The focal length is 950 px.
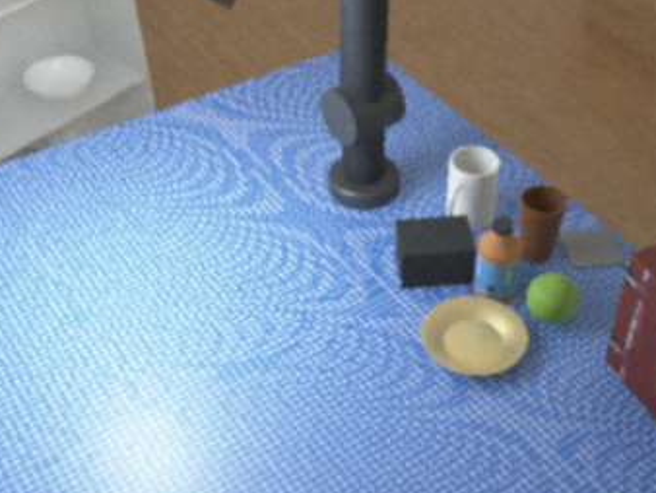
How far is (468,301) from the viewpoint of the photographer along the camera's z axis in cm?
138.4

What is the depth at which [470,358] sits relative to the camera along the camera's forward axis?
1.318 m

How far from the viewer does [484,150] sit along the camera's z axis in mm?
1503

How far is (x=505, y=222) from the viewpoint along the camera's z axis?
52.53 inches

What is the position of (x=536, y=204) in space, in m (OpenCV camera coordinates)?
(0.327, -0.065, 1.451)

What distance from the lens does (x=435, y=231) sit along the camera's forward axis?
142.0cm

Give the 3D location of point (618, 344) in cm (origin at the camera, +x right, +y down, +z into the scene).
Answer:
(39.9, 13.4, 126.1)

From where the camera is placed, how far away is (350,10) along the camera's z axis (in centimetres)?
135.7

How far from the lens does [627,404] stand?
1.247m

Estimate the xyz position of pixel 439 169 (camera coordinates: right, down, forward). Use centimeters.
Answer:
(19.9, -13.4, 164.8)

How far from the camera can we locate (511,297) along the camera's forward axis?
1.397 meters

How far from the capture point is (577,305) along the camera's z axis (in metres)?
1.338
